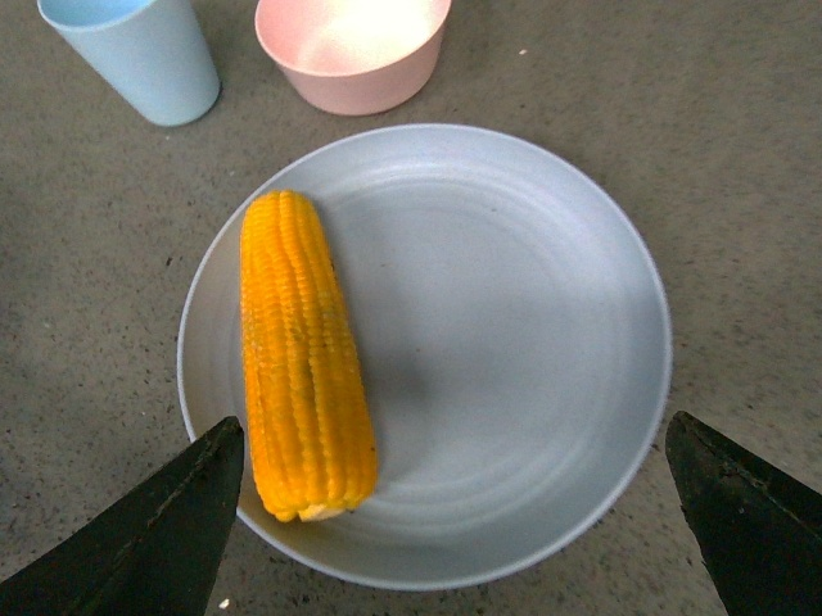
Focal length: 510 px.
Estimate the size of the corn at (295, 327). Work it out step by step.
Actual span: about 15.2 cm
Edges: (276, 192), (322, 517)
Apparent span = sqrt((322 - 276)^2 + (517 - 192)^2) = 328 px
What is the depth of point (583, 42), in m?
0.33
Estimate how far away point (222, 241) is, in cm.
25.9
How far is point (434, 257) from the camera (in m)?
0.27
